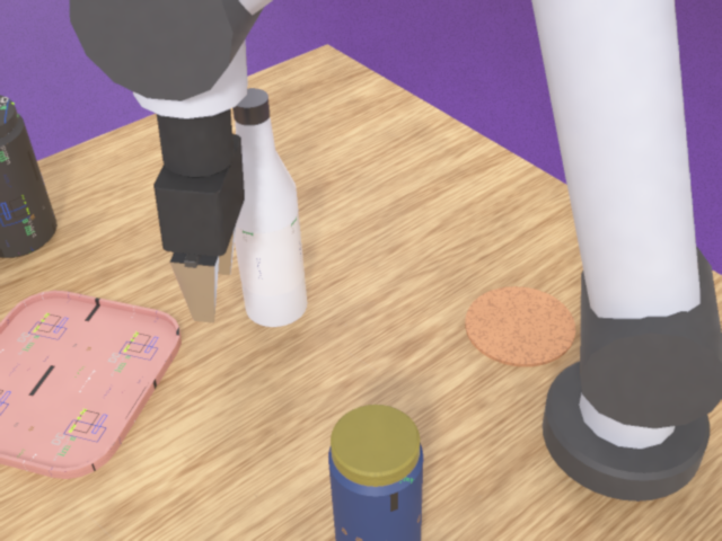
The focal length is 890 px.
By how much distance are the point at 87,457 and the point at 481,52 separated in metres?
2.323

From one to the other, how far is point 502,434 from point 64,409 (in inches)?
14.83

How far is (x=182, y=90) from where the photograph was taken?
53.4 centimetres

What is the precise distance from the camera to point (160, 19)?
50.5 centimetres

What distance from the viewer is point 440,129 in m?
1.093

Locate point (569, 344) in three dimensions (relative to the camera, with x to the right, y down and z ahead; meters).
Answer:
(0.190, 0.067, 0.813)

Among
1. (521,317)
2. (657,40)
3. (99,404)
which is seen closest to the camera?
(657,40)

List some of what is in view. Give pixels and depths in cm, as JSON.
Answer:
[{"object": "tray", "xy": [77, 379], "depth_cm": 80.1}, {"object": "bottle", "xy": [267, 222], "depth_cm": 76.4}, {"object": "coaster", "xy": [520, 326], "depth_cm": 83.2}, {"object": "jar", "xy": [376, 476], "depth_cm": 57.2}]

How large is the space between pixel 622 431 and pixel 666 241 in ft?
0.600

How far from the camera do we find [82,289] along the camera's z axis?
89.5 centimetres

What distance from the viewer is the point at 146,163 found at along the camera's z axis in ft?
3.465

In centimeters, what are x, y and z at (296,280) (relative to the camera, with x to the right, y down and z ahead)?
(-6.0, 0.9, 82.3)

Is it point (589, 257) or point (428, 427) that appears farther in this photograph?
point (428, 427)

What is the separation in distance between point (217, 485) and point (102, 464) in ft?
0.325

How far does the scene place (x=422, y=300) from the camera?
0.868 metres

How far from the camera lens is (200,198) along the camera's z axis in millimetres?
606

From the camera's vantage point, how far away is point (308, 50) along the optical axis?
2.860 meters

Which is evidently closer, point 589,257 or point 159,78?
point 159,78
